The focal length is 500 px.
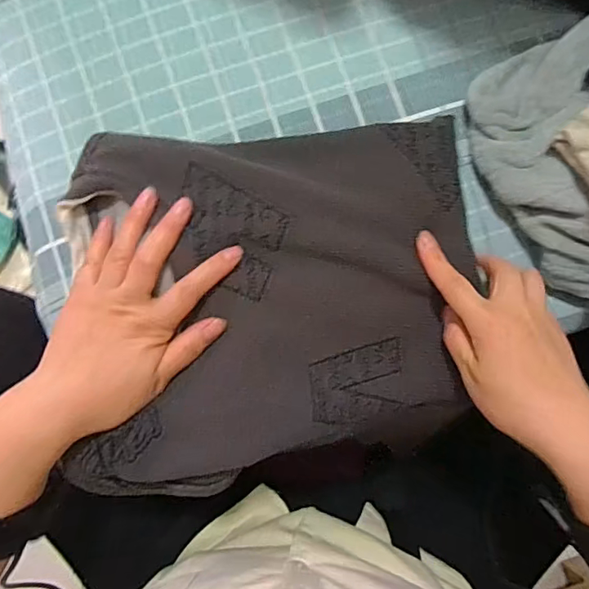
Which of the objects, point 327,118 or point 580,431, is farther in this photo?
point 327,118

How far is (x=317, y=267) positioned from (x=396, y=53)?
0.22 meters

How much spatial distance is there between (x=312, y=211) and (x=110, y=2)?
11.30 inches

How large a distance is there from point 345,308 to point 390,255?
5.2 centimetres

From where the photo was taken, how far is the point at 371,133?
14.18 inches

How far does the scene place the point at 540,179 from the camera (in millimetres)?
395

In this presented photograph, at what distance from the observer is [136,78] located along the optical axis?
45.3cm

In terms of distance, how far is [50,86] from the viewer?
462 millimetres

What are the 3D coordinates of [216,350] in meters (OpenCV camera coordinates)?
(-0.055, 0.040, 0.364)

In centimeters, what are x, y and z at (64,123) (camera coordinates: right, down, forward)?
(-20.1, -15.0, 45.6)

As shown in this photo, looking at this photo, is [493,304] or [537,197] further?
[537,197]

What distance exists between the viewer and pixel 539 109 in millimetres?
407

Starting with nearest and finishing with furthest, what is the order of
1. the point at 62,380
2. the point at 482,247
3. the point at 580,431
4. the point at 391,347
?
1. the point at 580,431
2. the point at 62,380
3. the point at 391,347
4. the point at 482,247

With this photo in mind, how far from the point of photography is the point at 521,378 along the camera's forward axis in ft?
1.04

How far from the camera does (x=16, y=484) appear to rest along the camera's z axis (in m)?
0.32

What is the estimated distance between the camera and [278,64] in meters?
0.45

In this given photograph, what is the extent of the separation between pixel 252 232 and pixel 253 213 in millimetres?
14

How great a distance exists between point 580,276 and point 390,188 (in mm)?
184

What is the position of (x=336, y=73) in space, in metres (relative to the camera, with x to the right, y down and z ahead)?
(0.038, -0.196, 0.449)

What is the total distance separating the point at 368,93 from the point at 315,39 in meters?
0.07

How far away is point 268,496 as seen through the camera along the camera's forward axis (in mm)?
458

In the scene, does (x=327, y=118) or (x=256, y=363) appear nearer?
(x=256, y=363)

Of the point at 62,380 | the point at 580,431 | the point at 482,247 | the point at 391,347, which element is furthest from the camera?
the point at 482,247
